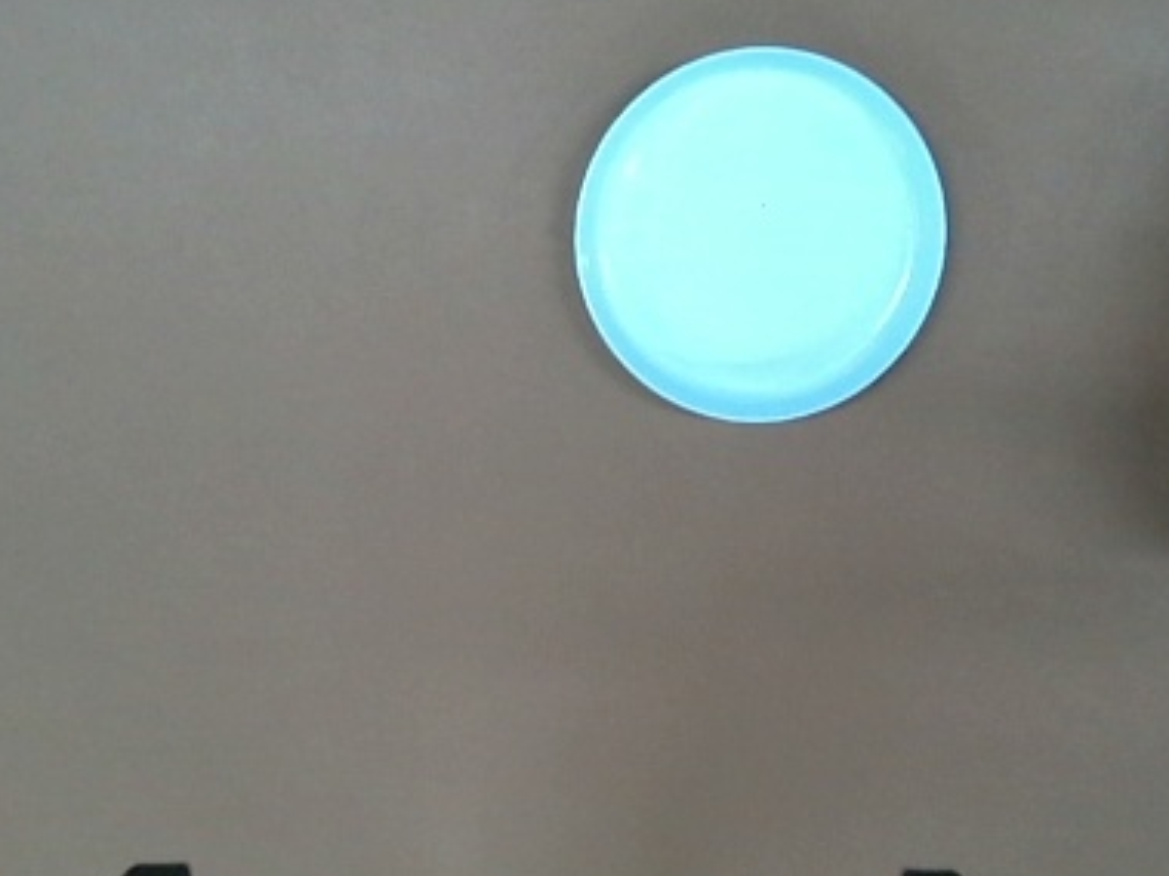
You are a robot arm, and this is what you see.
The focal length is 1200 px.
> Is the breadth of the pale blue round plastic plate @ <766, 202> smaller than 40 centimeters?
Yes.
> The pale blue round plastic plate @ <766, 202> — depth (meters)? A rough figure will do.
0.61 meters.
